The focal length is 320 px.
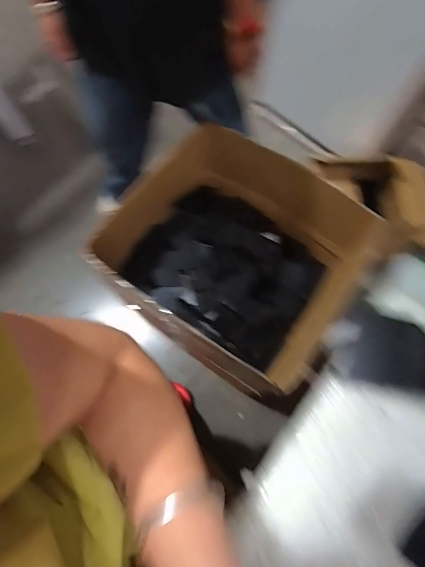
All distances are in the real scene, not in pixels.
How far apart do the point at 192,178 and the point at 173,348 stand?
1.764 feet

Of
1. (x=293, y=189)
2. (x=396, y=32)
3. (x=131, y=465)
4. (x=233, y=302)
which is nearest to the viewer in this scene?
(x=131, y=465)

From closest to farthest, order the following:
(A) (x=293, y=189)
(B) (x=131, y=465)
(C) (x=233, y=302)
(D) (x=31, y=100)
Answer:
(B) (x=131, y=465) < (A) (x=293, y=189) < (C) (x=233, y=302) < (D) (x=31, y=100)

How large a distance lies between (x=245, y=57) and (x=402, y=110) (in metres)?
0.813

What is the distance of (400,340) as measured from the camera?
30.5cm

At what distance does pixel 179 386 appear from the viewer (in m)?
1.021

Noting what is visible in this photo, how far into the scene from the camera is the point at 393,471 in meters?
0.285

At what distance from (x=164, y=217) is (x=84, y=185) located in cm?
45.9

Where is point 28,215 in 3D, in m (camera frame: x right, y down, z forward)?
(-0.698, -0.258, 1.201)

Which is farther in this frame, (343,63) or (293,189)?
(343,63)

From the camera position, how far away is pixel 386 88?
115.9 cm

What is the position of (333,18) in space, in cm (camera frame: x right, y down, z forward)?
(41.7, -91.5, 109.3)

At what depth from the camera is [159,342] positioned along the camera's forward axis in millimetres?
1031

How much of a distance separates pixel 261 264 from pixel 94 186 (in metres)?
0.726

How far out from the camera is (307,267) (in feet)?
3.175

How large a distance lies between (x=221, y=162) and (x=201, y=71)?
0.220 meters

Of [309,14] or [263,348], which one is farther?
[309,14]

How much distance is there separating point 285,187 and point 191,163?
261mm

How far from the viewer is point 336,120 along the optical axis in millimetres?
1262

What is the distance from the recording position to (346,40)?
1.129 m

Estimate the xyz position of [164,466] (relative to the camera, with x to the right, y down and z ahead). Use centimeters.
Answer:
(-3.0, 11.4, 19.8)

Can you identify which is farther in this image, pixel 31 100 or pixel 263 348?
pixel 31 100

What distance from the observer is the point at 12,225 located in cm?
118.5
